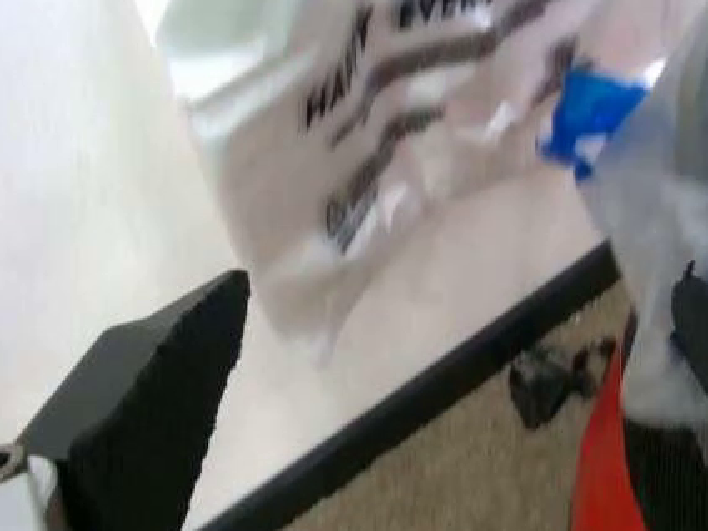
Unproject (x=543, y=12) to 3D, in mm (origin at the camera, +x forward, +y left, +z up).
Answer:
(340, -122, 122)

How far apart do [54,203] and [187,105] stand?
0.11 m

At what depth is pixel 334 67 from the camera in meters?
0.29

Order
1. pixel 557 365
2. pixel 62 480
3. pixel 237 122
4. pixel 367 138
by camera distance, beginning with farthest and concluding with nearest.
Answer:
pixel 557 365
pixel 367 138
pixel 237 122
pixel 62 480

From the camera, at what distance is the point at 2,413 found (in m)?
0.36

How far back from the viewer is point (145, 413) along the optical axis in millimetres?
89

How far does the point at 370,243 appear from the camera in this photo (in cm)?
36.2

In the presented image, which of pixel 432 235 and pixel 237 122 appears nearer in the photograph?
pixel 237 122

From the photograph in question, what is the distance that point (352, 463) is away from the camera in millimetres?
505

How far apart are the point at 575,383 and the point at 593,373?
0.02 m

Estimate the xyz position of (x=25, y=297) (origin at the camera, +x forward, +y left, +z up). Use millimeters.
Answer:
(331, 186, -14)

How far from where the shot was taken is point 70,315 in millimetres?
346

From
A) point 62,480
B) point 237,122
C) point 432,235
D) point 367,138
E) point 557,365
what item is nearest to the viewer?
point 62,480

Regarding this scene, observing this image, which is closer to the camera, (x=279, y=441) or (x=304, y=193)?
(x=304, y=193)

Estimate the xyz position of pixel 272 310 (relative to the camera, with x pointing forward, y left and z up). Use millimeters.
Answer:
(316, 45, -19)

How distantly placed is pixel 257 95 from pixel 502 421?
35.1 centimetres

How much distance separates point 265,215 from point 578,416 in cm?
34.5

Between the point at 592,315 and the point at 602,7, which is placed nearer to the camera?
the point at 602,7

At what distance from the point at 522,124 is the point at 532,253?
0.457 feet

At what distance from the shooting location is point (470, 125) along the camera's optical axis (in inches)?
14.35

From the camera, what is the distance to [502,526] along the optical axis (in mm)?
454

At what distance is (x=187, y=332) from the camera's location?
0.10 m
